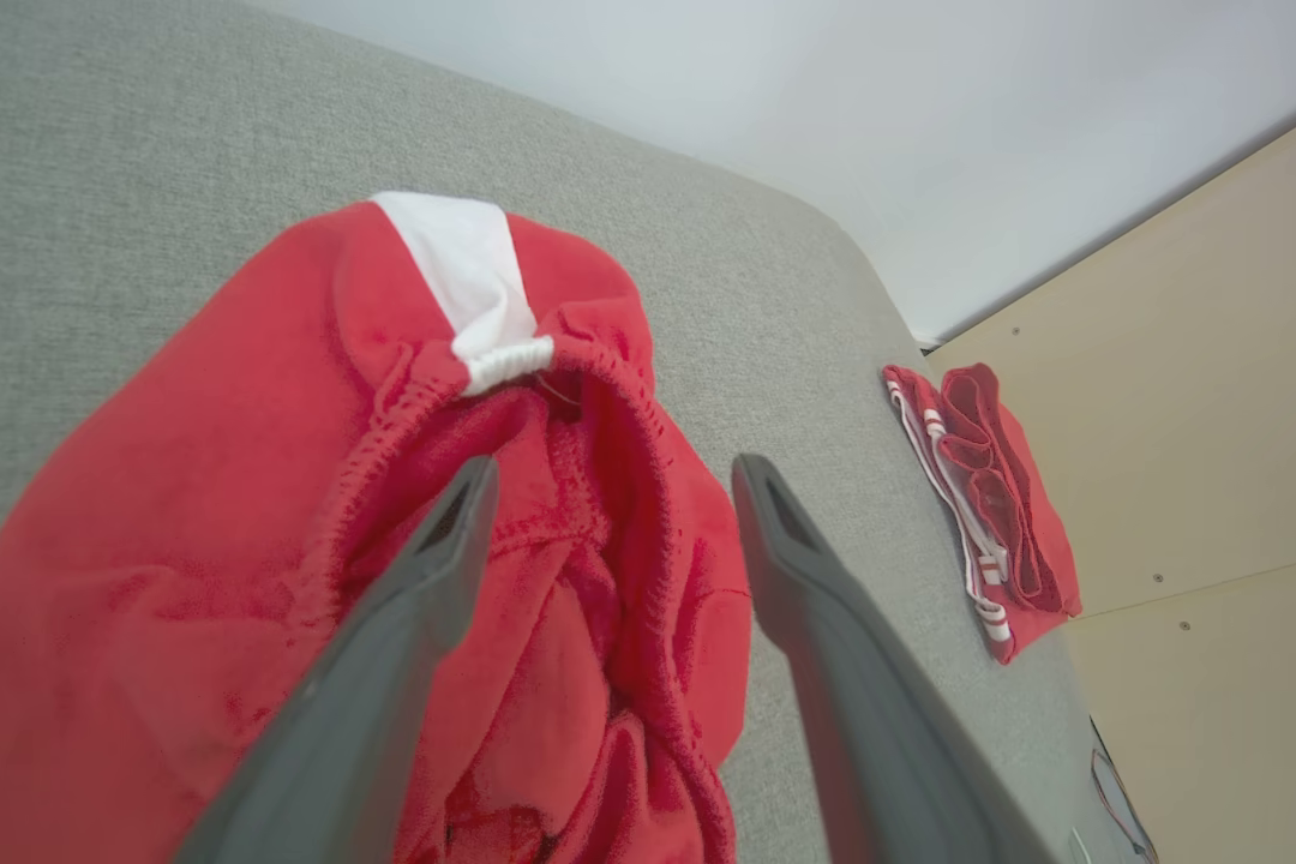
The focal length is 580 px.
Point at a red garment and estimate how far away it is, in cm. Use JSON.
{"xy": [961, 424], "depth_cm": 35.8}
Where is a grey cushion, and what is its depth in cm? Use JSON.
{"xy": [93, 142], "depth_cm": 16.6}
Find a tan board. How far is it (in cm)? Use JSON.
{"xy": [1180, 358], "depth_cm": 91.7}
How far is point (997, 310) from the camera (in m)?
1.131
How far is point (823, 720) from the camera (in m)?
0.069
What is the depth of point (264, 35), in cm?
23.5
